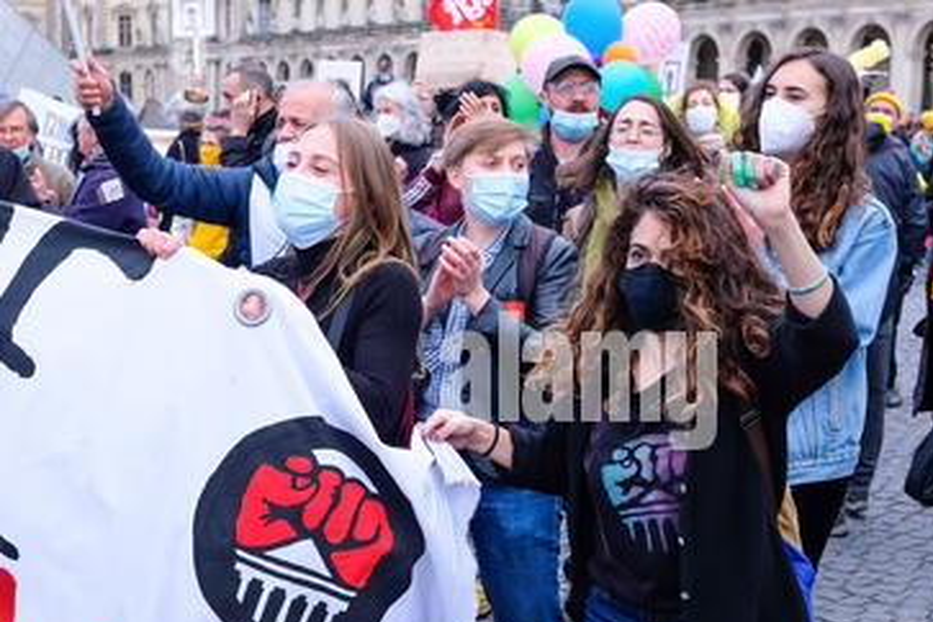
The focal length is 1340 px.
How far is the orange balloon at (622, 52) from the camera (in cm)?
1004.3
